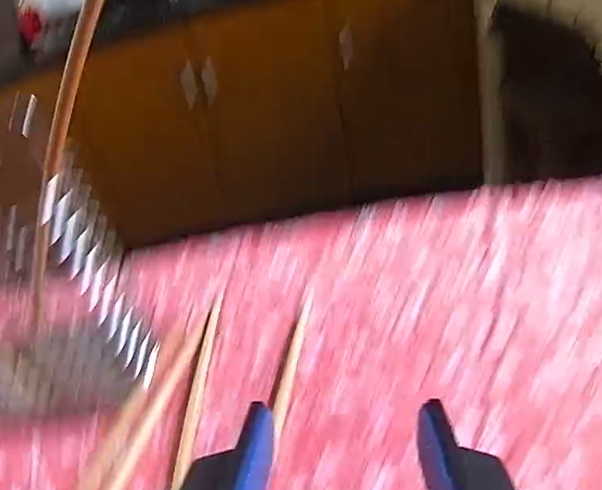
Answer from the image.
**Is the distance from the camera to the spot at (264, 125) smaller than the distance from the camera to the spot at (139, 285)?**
no

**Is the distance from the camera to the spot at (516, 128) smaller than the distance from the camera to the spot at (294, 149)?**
yes

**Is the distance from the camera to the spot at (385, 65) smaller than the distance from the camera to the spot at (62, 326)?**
no

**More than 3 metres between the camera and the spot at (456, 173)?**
no

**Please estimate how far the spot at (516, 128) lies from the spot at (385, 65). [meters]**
0.40

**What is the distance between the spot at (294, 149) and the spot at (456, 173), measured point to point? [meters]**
0.52

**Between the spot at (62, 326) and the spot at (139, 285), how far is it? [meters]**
0.12

